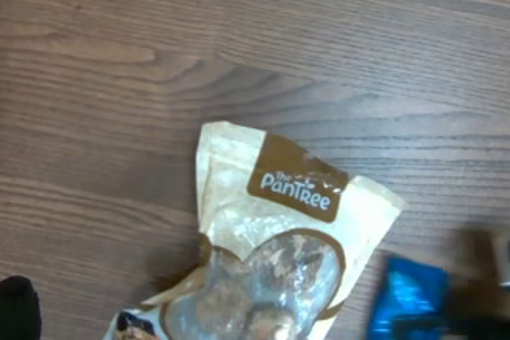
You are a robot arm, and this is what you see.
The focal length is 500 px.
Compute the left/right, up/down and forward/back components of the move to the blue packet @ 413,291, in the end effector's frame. 9.1 cm to the right, then 21.7 cm down, then 23.0 cm forward
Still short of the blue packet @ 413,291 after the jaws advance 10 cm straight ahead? yes
